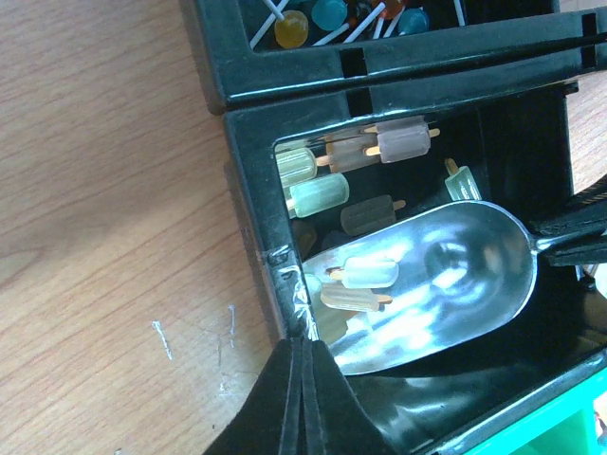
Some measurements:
Operator: Quick check: how far is point (344, 274) from the silver scoop at (446, 284)?
Robot: About 46 millimetres apart.
Operator: Determine whether the silver scoop at (446, 284) or point (505, 180) is closer to the camera.
Robot: Looks like the silver scoop at (446, 284).
Operator: How far from the camera would you say point (372, 209) is?
Robot: Close to 181 millimetres.
Operator: Is the distance from the camera to point (341, 224) smaller than the distance from the camera to point (120, 344)? Write 1 for yes and 0 for no.
Robot: 0
Operator: Please determine whether point (358, 116) is closer to the camera than point (469, 221). Write 1 for yes and 0 for no.
Robot: 1
Operator: What's the depth of point (344, 274) in this frame?
Robot: About 168 millimetres from the camera.
